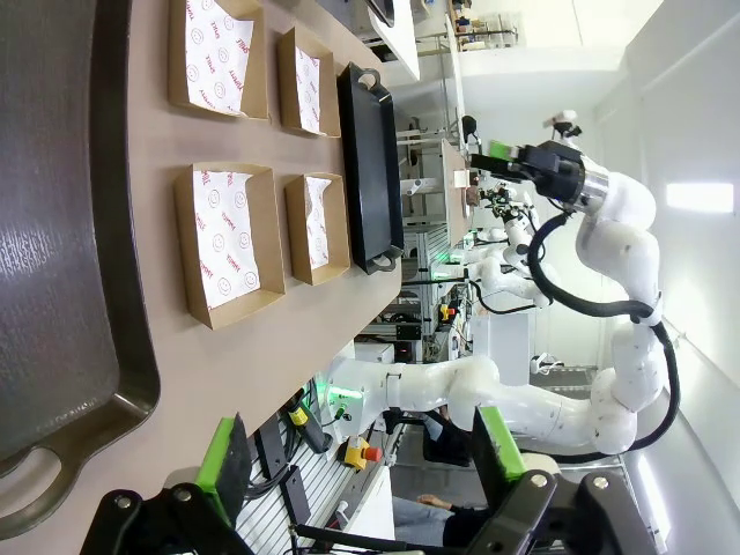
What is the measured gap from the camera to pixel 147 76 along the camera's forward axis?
0.950ft

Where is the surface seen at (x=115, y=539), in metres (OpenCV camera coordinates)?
(-0.056, 0.056, 0.067)

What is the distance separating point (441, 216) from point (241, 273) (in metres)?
2.483

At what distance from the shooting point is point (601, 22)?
3.183 metres

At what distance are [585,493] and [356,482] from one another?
118.3 cm

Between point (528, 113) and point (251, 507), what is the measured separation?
14.664ft

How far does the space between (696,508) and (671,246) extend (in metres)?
2.046

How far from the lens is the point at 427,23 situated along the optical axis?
3576 millimetres

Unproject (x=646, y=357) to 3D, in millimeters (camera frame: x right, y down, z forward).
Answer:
(471, 127, 594)

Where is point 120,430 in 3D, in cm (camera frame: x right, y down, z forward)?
(-17.2, 10.2, 24.2)

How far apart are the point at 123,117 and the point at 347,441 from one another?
0.984 metres

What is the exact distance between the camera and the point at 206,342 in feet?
1.230

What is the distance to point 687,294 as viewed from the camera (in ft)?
8.261

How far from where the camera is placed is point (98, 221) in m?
0.251

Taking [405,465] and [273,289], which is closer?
[273,289]

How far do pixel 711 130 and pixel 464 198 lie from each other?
189.6cm

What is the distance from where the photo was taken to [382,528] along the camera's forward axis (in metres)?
1.209

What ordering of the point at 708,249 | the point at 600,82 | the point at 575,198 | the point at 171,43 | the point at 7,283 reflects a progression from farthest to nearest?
the point at 600,82 > the point at 708,249 > the point at 575,198 > the point at 171,43 > the point at 7,283

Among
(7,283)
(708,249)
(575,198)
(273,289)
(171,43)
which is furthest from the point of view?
(708,249)

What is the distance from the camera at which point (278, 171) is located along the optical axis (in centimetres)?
50.0

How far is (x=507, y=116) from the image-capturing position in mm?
4115

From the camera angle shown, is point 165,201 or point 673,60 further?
point 673,60

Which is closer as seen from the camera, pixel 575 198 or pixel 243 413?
pixel 243 413
